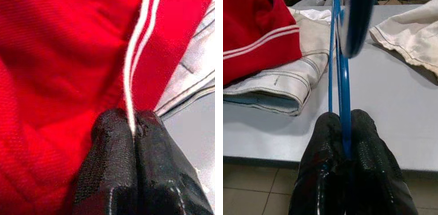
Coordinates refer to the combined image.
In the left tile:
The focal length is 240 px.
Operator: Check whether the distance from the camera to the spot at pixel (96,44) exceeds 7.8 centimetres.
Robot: yes
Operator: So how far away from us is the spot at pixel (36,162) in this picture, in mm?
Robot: Looks like 71 millimetres.
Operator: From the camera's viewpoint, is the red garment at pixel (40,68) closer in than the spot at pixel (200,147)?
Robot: yes
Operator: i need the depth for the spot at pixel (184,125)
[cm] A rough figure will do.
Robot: The spot at pixel (184,125) sits about 14 centimetres away.
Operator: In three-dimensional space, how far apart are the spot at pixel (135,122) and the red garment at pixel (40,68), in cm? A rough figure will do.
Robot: Around 5 centimetres, point to point.
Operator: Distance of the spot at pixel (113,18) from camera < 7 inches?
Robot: yes
